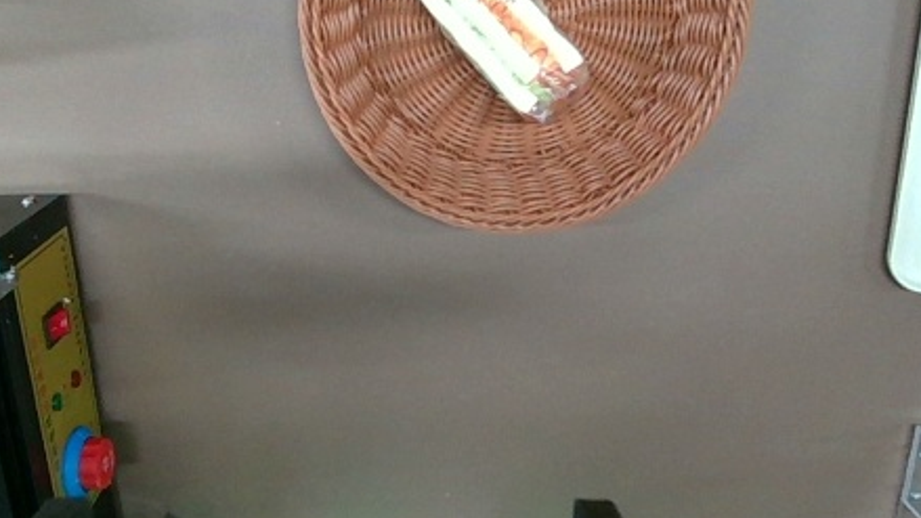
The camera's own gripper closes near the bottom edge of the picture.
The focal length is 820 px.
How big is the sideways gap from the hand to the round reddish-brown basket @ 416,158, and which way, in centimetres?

Best guess: 2.6 centimetres right.

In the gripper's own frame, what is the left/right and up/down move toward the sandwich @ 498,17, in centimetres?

It's 7.4 centimetres right and 13.7 centimetres up in the gripper's frame.

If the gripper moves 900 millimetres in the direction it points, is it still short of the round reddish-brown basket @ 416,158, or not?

no

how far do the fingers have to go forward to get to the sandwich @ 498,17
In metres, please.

Around 0.357 metres to go.

